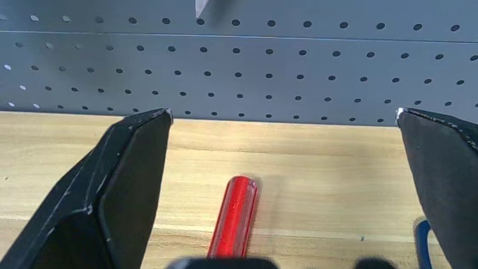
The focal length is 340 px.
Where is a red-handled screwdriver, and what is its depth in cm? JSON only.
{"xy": [234, 228], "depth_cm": 22.1}
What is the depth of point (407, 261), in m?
0.215
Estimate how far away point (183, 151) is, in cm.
27.8
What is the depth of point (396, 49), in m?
0.234
